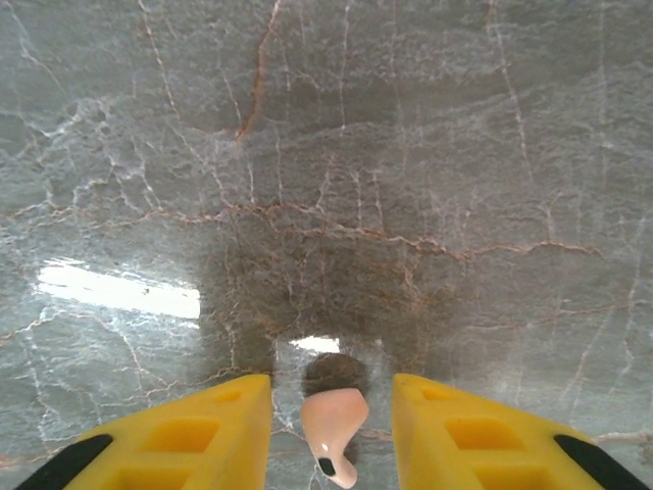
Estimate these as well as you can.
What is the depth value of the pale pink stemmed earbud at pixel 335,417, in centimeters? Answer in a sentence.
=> Relative to the camera, the pale pink stemmed earbud at pixel 335,417 sits at a depth of 9.4 centimeters.
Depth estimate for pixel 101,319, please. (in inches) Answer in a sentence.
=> The camera is separated from pixel 101,319 by 3.6 inches.
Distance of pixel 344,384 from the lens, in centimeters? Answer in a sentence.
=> From where the picture was taken, pixel 344,384 is about 10.0 centimeters away.
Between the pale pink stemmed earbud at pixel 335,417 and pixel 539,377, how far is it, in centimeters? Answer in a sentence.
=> As the crow flies, pixel 539,377 to the pale pink stemmed earbud at pixel 335,417 is 5.3 centimeters.
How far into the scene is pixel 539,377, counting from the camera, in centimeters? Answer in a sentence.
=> The camera sees pixel 539,377 at a depth of 10.1 centimeters.
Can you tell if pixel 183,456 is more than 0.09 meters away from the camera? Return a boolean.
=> false
